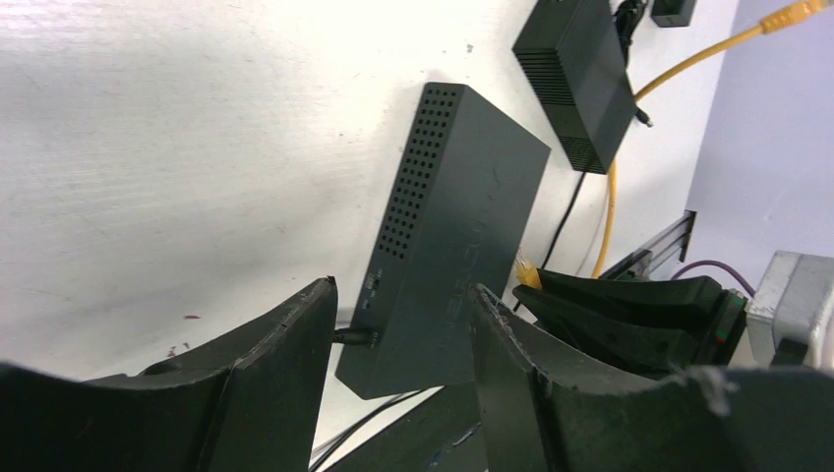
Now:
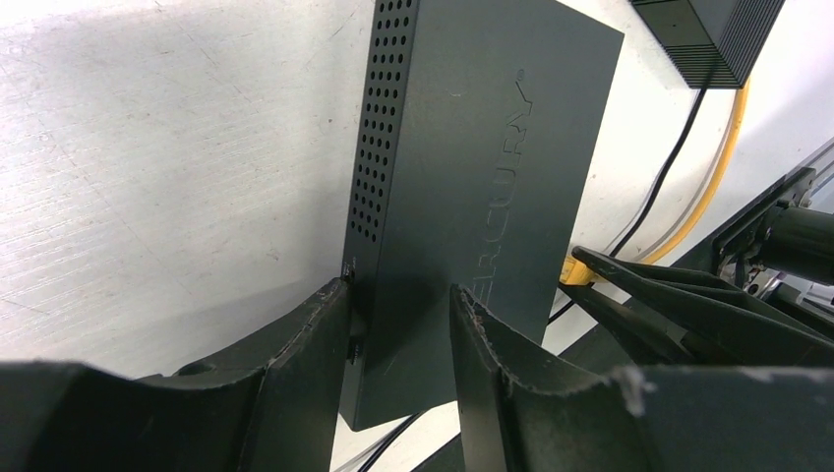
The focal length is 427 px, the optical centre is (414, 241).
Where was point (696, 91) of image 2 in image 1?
[579, 173]
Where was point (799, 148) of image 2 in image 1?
[642, 234]
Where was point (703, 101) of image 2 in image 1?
[584, 180]
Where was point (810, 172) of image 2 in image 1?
[649, 253]
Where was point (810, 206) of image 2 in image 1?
[650, 278]
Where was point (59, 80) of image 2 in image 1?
[177, 62]
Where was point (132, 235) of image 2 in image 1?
[188, 187]
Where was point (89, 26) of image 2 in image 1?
[207, 31]
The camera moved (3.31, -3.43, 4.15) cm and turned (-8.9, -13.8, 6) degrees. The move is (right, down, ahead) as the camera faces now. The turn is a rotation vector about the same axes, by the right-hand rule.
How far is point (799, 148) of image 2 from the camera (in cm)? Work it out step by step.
Match in image 1: (642, 234)
Lens distortion: small
Without the rotation = (642, 234) rotated by (8.9, 13.8, -6) degrees = (798, 124)
Parallax in y = 124 - 148 = -24 px
Pixels from centre = 124 - 241 = -117 px
Depth = (focal length * move down - pixels from centre * move ahead) / parallax = (427 * (-3.43) - (-117) * 4.15) / (-24) = (-1464.61 - (-485.55)) / (-24) = -979.06 / (-24) = 40.8 cm
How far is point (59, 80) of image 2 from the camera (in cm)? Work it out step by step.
Match in image 1: (177, 62)
Lens distortion: small
Without the rotation = (177, 62) rotated by (8.9, 13.8, -6) degrees = (267, 22)
Parallax in x = 267 - 59 = 208 px
Pixels from centre = 267 - 414 = -147 px
Depth = (focal length * move right - pixels from centre * move ahead) / parallax = (427 * 3.31 - (-147) * 4.15) / 208 = (1413.37 - (-610.05)) / 208 = 2023.42 / 208 = 9.7 cm
